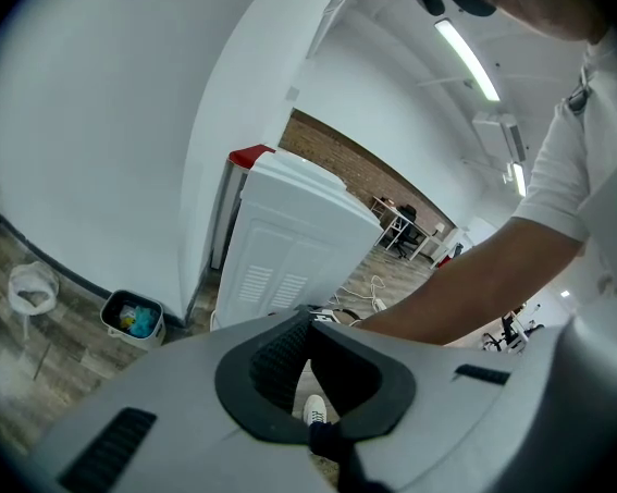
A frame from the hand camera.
Please report the distance between the lens and the dispenser near (285,238). approximately 29 centimeters
Please report the distance between the lens and the spot at pixel (306,134). approximately 231 centimeters
Please report the distance between the lens and the spot at pixel (361,111). approximately 208 centimeters
Please report the distance between the lens and the spot at pixel (223,250). approximately 106 centimeters
Please report the distance between the lens and the spot at pixel (267,135). approximately 172 centimeters
Please report the distance between the lens and the spot at pixel (308,254). approximately 32 centimeters
